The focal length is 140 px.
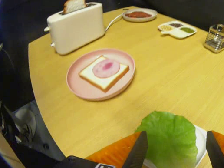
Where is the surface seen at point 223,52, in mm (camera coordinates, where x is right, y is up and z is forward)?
(416, 143, 408)

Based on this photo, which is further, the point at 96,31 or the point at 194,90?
the point at 96,31

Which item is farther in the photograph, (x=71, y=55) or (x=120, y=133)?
(x=71, y=55)

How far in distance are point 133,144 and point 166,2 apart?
874 millimetres

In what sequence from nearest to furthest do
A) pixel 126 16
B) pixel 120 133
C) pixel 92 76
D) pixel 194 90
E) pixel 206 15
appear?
pixel 120 133
pixel 194 90
pixel 92 76
pixel 206 15
pixel 126 16

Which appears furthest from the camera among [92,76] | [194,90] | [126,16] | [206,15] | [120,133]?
[126,16]

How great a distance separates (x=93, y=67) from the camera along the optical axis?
16.00 inches

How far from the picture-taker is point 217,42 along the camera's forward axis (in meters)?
0.386

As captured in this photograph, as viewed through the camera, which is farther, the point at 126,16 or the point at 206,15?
the point at 126,16

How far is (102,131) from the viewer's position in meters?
0.294

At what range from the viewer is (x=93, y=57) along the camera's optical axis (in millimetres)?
458

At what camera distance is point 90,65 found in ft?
1.379

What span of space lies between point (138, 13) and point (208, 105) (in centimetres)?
69.6

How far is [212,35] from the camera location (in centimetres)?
39.5

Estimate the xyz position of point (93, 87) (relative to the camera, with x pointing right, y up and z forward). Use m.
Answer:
(-0.049, -0.012, 0.378)

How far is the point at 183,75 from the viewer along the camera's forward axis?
36.6 cm

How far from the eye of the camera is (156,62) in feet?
1.399

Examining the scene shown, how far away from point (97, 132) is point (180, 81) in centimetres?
26.2

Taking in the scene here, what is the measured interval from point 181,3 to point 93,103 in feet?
2.378

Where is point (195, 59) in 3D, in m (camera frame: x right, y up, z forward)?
(0.272, 0.097, 0.408)

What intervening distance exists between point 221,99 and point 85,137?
347 mm

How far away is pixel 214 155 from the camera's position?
0.083m

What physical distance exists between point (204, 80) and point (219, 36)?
22.2cm
